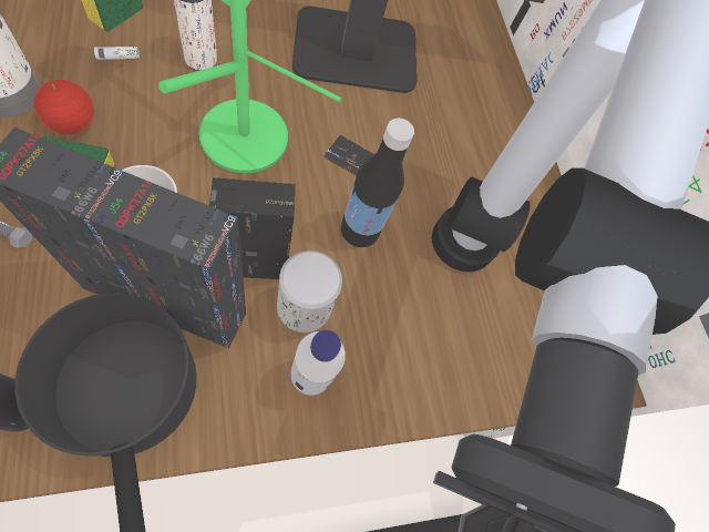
**Which object lies further away from the lens, the spot at column 612, row 263 or the bottle at pixel column 377, row 186?**
the bottle at pixel column 377, row 186

**Taking 100 cm as the threshold, is the pot at pixel column 108, row 386 beyond it from the camera?**
nope

**I'm trying to figure out if the spot at column 610, row 287 or the spot at column 308, row 339 is closer to the camera. Which?**
the spot at column 610, row 287

**Please identify which of the box at pixel column 258, row 222 and the spot at column 335, row 42 is nearest the camera.**
the box at pixel column 258, row 222

**the spot at column 672, row 64 further from lens than the spot at column 530, row 441**
yep

**Report the depth value at the spot at column 137, row 52.**
76.6 cm

**The pot at pixel column 108, row 386 is how far from the bottle at pixel column 377, row 186?**
40.5 cm

